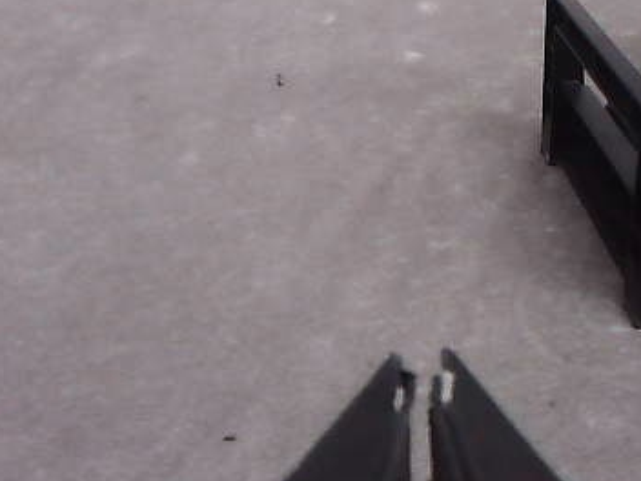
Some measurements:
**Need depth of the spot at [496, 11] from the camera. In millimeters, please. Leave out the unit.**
506

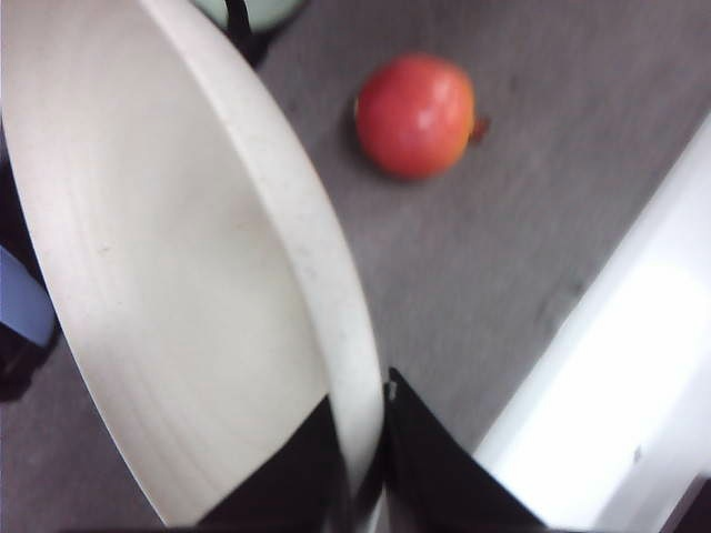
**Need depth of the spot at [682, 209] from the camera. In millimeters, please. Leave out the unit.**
360

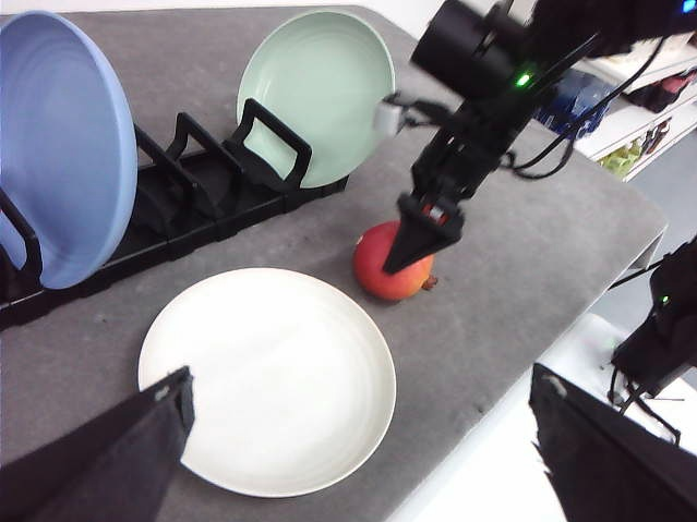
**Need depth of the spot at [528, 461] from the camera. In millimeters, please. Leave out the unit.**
437

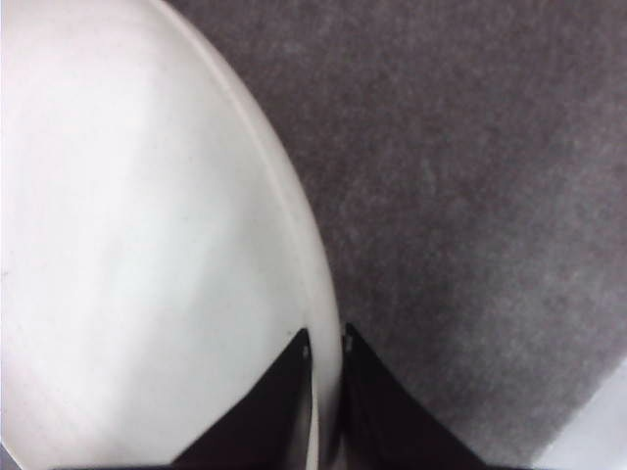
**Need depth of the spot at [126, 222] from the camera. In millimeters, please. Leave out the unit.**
156

